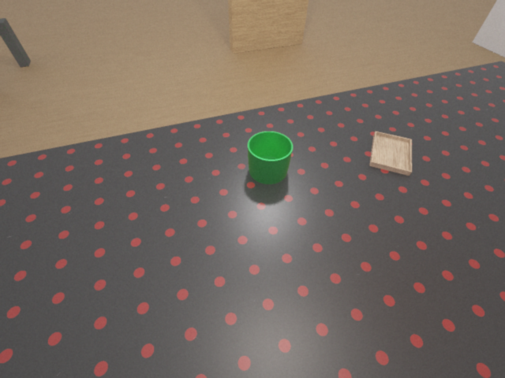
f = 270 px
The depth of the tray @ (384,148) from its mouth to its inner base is 8 mm.
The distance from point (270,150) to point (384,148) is 244 mm.
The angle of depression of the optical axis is 49°.
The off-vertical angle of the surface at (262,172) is 3°.
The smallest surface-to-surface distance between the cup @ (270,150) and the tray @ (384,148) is 163 mm.
